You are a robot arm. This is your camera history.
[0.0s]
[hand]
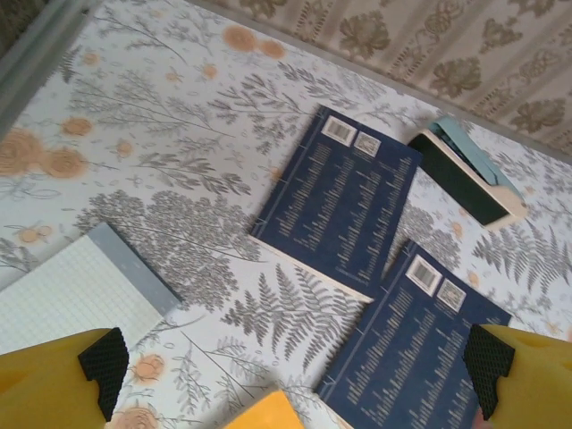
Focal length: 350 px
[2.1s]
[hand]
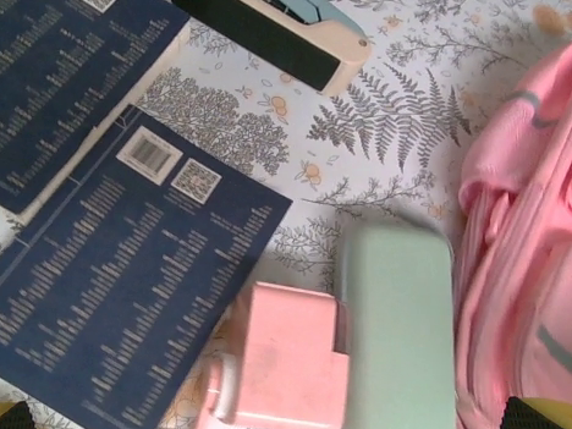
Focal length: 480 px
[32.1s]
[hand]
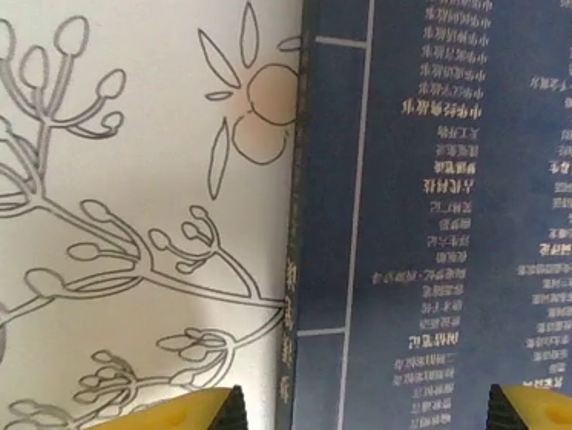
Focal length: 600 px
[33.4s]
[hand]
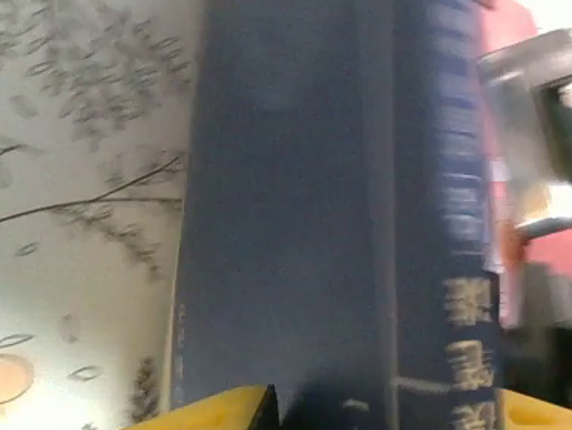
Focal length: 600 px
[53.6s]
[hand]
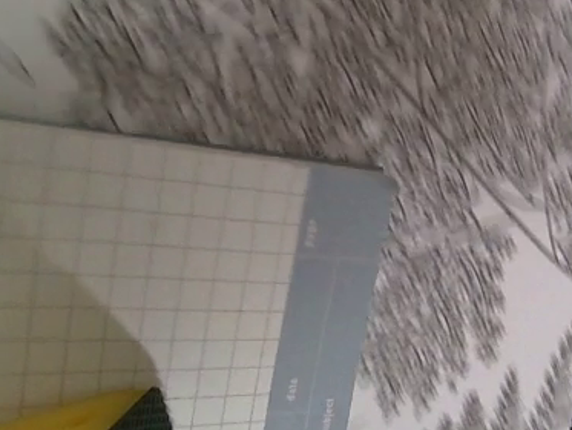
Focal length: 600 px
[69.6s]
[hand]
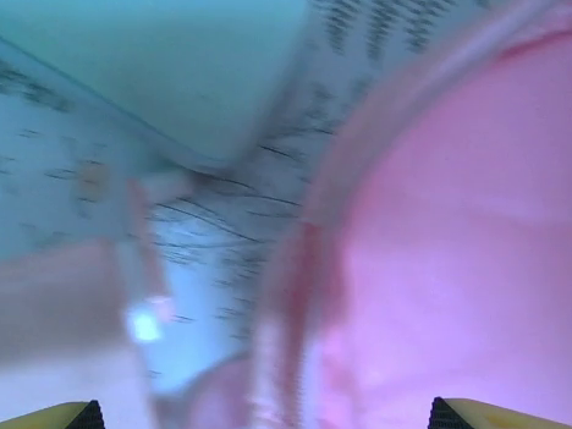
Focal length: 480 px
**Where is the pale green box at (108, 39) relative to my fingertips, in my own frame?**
5.0 cm left, 6.6 cm up, 9.5 cm forward.

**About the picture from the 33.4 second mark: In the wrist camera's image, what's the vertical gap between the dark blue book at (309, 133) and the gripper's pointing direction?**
3.9 cm up.

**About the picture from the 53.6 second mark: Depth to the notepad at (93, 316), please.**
9.8 cm.

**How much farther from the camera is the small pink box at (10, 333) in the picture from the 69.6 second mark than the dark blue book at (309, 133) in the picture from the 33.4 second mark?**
3.7 cm.

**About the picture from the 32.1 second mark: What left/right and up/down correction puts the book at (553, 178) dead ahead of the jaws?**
3.7 cm right, 2.3 cm up.

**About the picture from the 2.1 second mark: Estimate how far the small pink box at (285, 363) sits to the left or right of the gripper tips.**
1.2 cm right.

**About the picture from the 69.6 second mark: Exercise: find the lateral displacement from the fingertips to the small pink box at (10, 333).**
7.1 cm left.

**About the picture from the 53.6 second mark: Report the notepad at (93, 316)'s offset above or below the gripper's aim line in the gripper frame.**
1.1 cm up.

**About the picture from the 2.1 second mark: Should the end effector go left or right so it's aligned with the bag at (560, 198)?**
Right.

